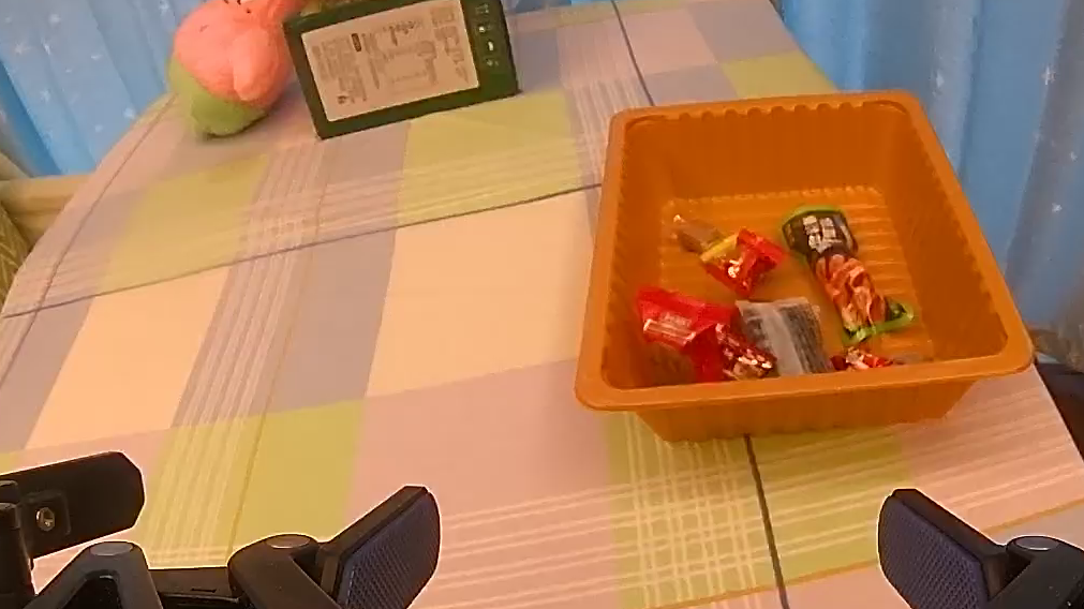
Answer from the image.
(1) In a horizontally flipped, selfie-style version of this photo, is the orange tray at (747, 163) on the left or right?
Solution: Left
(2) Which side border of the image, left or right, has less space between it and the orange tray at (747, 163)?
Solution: Right
